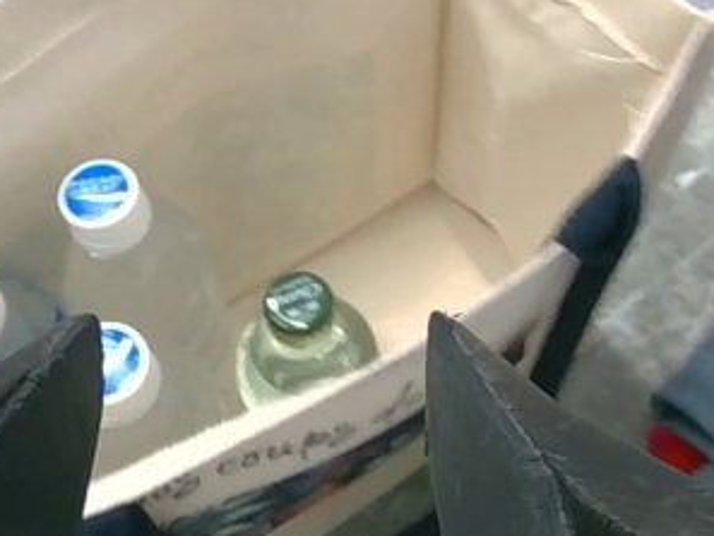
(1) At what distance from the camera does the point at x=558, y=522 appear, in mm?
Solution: 75 mm
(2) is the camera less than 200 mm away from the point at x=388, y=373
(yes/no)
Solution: No
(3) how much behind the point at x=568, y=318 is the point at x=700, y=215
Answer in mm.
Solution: 256 mm
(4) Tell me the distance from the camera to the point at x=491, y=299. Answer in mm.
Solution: 267 mm
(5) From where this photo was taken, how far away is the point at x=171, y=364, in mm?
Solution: 371 mm
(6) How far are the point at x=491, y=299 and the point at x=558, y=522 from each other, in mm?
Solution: 193 mm
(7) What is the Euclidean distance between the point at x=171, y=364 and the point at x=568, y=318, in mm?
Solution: 154 mm
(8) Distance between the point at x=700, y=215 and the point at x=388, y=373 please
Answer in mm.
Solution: 363 mm
